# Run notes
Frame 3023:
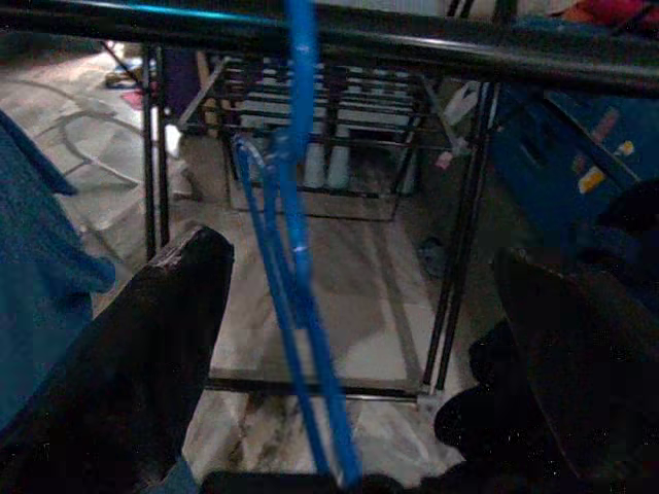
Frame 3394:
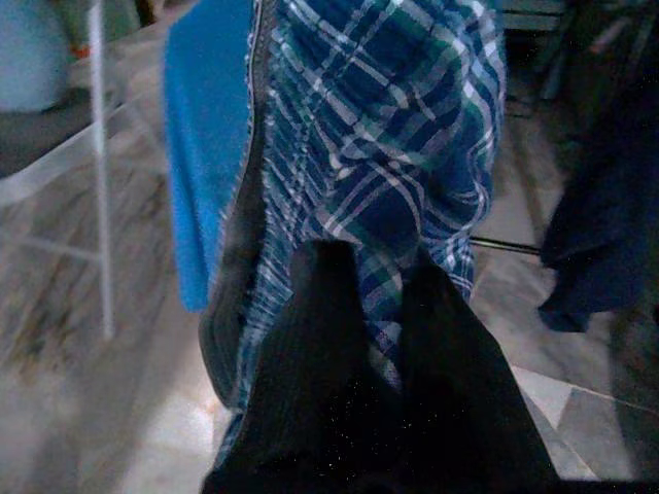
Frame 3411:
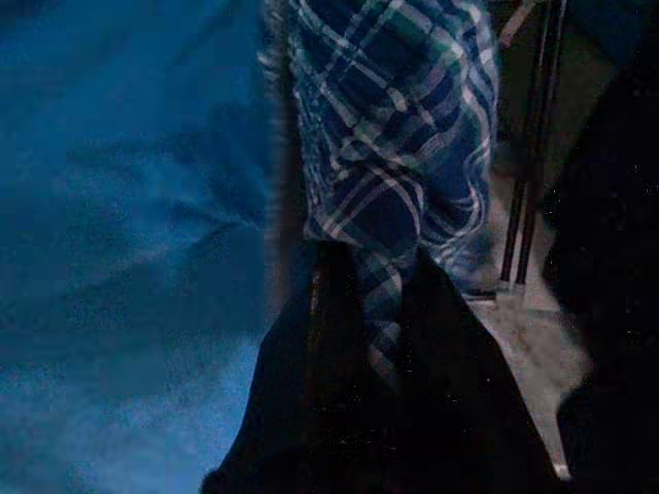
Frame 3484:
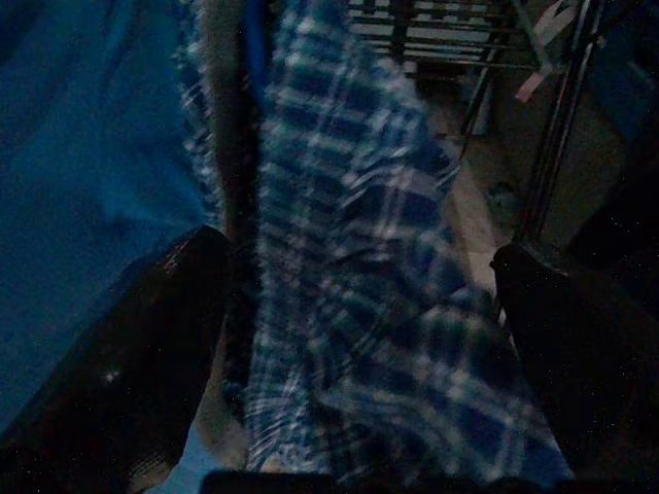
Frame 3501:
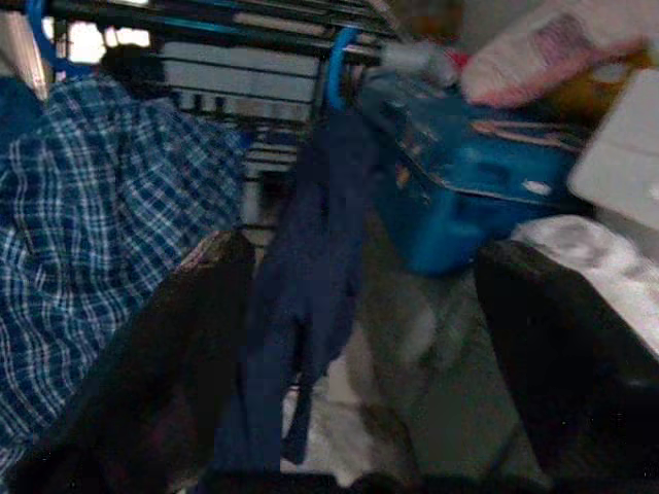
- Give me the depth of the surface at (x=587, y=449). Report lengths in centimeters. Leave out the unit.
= 6.5
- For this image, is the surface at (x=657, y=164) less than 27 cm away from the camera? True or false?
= false
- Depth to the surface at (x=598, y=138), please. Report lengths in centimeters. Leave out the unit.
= 60.4
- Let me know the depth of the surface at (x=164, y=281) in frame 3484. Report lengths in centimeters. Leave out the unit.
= 7.3
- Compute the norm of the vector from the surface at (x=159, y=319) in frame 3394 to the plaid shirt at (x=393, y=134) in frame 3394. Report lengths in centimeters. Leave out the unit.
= 94.3
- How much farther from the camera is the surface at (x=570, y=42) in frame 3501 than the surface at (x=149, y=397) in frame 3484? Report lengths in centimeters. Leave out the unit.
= 66.1
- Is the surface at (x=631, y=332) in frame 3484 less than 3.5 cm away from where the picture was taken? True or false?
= false
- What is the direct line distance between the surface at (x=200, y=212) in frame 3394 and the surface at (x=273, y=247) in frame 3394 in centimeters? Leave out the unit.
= 32.6
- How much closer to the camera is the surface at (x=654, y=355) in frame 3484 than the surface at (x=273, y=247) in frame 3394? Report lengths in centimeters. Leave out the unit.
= 6.0
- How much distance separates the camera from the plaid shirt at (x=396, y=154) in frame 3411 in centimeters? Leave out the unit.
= 7.5
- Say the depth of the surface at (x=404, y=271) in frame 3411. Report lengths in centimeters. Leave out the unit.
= 7.3
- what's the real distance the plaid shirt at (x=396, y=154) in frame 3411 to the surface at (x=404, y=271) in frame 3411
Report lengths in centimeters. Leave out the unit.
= 2.1
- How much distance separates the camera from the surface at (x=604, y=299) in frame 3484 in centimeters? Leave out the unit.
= 7.2
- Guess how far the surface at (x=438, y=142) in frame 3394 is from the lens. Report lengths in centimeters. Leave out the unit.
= 7.7
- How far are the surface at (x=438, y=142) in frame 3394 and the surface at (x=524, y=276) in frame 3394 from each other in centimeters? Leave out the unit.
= 99.7
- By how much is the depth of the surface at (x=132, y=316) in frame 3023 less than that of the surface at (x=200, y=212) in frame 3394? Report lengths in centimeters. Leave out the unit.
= 35.8
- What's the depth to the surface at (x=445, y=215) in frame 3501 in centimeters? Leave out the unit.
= 67.3
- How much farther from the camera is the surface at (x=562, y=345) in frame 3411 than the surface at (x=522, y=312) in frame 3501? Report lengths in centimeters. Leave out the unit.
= 71.8
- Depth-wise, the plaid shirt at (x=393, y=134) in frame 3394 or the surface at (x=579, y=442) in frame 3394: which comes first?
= plaid shirt at (x=393, y=134) in frame 3394
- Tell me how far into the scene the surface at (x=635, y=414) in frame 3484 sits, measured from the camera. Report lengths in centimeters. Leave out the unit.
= 6.2
